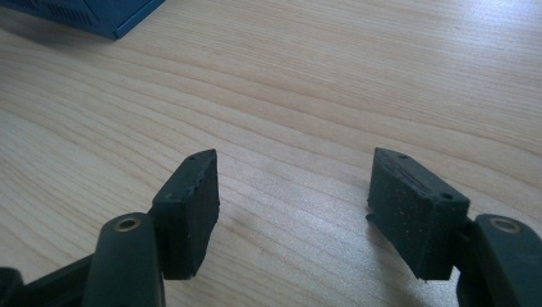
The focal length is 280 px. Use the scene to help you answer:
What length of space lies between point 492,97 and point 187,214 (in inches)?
5.41

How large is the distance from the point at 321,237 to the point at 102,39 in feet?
0.71

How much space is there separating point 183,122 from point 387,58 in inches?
4.48

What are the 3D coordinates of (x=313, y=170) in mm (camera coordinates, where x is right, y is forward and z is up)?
(19, 119, -8)

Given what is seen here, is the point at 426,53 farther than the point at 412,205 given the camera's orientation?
Yes

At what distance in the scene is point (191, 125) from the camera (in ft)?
0.48

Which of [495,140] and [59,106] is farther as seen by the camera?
[59,106]

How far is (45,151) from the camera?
0.506 ft

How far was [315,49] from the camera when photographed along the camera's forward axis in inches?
6.32

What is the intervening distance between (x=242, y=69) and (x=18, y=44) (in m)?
0.21

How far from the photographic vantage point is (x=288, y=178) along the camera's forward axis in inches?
4.71

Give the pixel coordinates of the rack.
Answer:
(96, 12)

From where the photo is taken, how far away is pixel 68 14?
0.21 metres

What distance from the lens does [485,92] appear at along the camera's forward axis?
4.92 inches

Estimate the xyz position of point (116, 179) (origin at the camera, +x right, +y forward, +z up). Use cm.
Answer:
(-7.5, 13.5, -1.3)

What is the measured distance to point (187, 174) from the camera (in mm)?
79

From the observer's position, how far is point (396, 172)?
76mm

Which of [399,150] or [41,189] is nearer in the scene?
[399,150]
